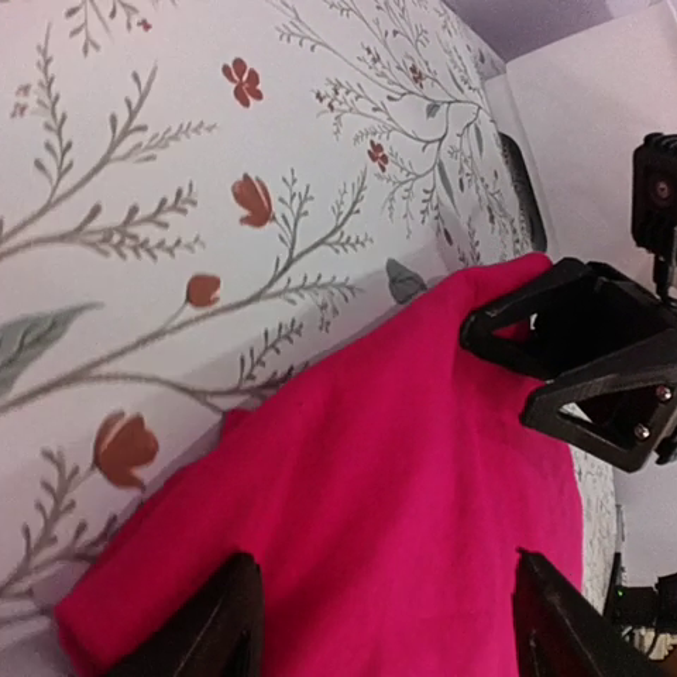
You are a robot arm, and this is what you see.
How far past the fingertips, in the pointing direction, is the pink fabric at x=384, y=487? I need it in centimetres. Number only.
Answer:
4.1
